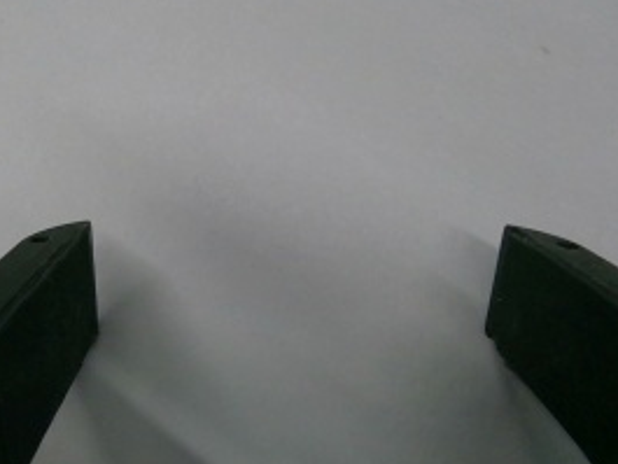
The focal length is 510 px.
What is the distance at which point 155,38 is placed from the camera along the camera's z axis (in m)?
0.13

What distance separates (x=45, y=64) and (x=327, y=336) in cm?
10.2

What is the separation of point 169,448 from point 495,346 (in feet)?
0.21

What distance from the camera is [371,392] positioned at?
0.10 meters

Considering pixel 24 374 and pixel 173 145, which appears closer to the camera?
pixel 24 374

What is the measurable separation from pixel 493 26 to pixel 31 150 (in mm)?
129

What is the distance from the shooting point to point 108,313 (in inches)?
3.87

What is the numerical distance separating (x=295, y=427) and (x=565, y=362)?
0.04 meters

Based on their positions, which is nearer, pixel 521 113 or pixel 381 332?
pixel 381 332

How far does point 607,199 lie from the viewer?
0.411ft

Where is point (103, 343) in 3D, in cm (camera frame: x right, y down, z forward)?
(-4.0, 2.2, 9.6)

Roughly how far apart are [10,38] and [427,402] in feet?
0.45

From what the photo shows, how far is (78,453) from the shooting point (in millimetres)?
86

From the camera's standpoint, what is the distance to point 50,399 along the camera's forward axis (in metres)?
0.07

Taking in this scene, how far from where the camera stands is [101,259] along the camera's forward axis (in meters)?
0.10

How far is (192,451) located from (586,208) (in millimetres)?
100

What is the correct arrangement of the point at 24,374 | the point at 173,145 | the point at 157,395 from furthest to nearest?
the point at 173,145 → the point at 157,395 → the point at 24,374

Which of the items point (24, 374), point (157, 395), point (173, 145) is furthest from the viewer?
point (173, 145)

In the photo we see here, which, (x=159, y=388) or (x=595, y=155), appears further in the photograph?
(x=595, y=155)

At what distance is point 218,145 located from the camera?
0.12 m

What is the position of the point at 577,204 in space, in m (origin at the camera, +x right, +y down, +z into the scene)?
(0.060, -0.007, 0.124)

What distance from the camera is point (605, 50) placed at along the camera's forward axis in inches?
5.84

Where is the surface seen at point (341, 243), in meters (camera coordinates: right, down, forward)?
(0.007, 0.002, 0.112)
